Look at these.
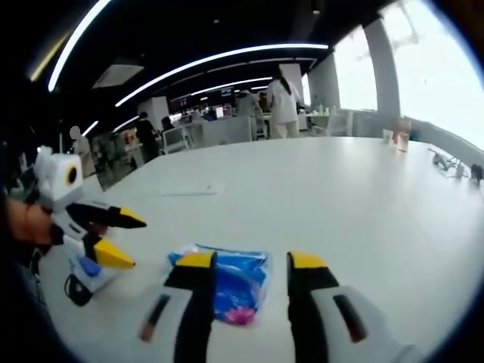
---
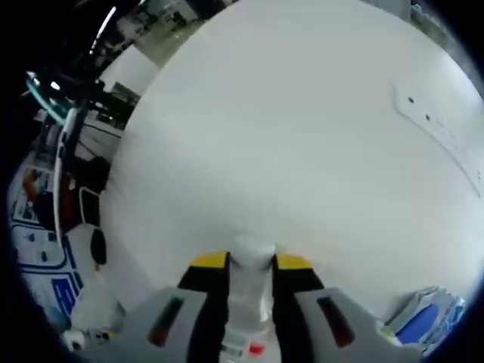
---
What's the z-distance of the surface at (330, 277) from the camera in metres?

0.1 m

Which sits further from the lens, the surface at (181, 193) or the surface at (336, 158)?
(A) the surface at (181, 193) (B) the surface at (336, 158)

(A)

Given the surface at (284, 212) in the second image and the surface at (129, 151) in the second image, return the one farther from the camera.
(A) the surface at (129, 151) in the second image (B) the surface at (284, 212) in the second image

(A)

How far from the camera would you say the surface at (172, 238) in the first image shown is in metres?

0.3 m

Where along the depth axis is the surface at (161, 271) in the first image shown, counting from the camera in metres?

0.2 m

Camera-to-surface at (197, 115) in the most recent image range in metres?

0.2 m

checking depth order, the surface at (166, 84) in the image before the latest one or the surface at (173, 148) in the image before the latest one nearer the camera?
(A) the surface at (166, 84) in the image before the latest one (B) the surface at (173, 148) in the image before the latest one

(B)

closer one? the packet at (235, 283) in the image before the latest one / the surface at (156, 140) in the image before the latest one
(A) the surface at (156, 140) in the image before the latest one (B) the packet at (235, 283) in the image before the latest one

(B)

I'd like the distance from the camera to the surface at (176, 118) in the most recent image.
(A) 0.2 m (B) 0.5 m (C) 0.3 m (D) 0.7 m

(A)

